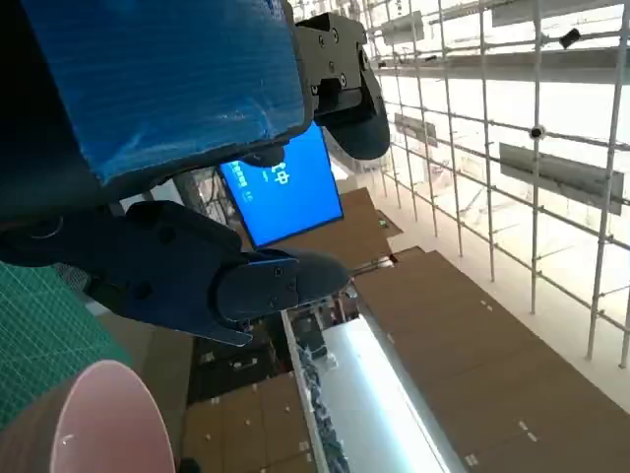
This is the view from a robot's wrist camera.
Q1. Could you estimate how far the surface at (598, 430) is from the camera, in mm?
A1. 2163 mm.

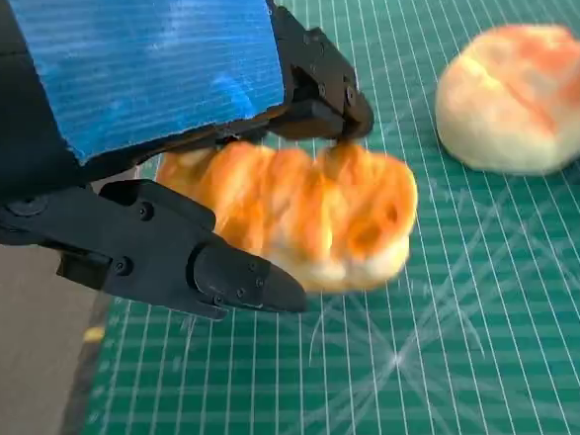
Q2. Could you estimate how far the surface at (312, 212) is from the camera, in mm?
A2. 137 mm.

